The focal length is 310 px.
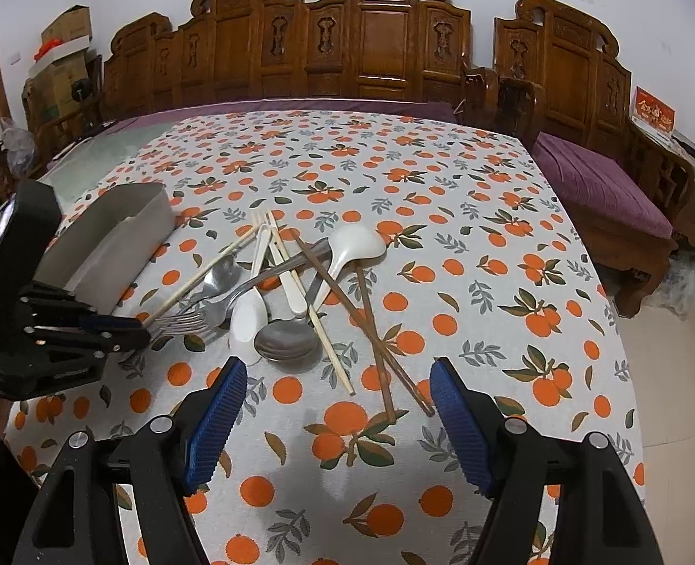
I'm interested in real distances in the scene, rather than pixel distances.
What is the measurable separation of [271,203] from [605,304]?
1.343 ft

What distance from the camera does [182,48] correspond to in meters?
1.101

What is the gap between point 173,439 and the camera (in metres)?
0.065

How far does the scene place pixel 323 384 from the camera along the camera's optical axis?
0.208 meters

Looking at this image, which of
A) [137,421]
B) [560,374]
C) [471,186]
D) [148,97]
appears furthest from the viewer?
[148,97]

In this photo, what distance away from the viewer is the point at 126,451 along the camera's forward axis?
0.058 metres

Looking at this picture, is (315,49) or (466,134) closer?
(466,134)

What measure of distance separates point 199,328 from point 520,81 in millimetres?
910

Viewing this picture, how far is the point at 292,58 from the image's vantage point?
108.7cm

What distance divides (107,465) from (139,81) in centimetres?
204.3

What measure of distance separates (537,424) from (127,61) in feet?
7.412

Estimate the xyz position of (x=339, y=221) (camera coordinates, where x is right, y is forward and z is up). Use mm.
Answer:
(-9, 337, 67)

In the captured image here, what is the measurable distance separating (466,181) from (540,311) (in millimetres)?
237

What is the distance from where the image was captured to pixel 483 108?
0.611m

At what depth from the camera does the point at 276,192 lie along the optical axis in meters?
0.381

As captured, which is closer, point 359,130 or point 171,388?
point 171,388

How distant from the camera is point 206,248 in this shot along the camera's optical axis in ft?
1.007

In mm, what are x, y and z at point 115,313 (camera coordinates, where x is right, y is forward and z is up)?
(-230, 245, -30)

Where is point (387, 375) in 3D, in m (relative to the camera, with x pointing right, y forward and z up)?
(0.029, 0.213, -0.066)

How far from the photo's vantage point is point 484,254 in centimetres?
30.2

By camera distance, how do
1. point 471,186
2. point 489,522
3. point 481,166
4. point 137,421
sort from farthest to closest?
point 481,166
point 471,186
point 137,421
point 489,522

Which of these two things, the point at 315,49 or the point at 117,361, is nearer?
the point at 117,361

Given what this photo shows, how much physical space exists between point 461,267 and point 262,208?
23.4 cm
